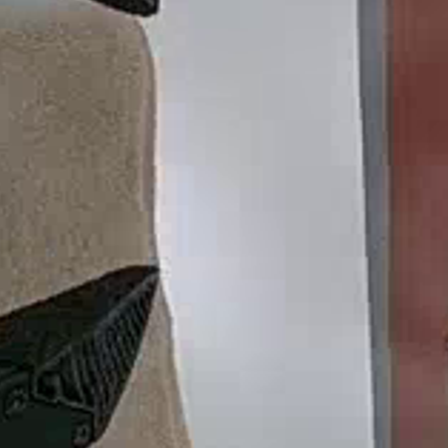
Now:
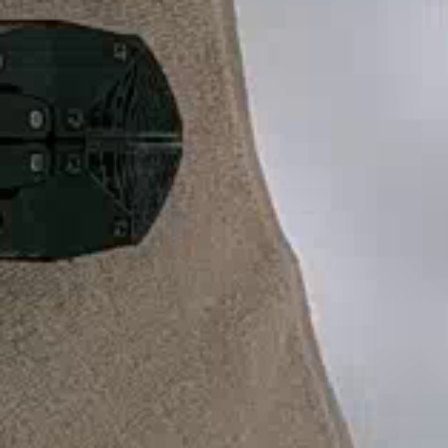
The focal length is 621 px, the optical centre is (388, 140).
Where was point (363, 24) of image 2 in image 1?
[264, 109]
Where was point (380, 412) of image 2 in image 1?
[220, 425]
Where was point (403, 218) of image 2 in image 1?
[272, 267]
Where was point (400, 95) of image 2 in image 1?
[288, 167]
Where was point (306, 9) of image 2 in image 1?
[215, 97]
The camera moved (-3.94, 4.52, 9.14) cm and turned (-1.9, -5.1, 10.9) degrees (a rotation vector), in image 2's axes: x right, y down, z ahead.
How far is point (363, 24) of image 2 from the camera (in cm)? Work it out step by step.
Match in image 1: (264, 109)
Lens distortion: small
With the camera's turn undone = (264, 109) rotated by (1.9, 5.1, -10.9) degrees = (315, 108)
Parallax in y = 108 - 24 = 84 px
Pixels from centre = 108 - 140 = -32 px
Depth = (focal length * move down - pixels from centre * move ahead) / parallax = (621 * 4.52 - (-32) * 9.14) / 84 = (2806.92 - (-292.48)) / 84 = 3099.4 / 84 = 36.9 cm
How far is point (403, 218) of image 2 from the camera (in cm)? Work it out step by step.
Match in image 1: (272, 267)
Lens distortion: small
With the camera's turn undone = (272, 267) rotated by (1.9, 5.1, -10.9) degrees = (352, 259)
Parallax in x = 352 - 403 = -51 px
Pixels from centre = 352 - 388 = -36 px
Depth = (focal length * move right - pixels from centre * move ahead) / parallax = (621 * (-3.94) - (-36) * 9.14) / (-51) = (-2446.74 - (-329.04)) / (-51) = -2117.7 / (-51) = 41.5 cm
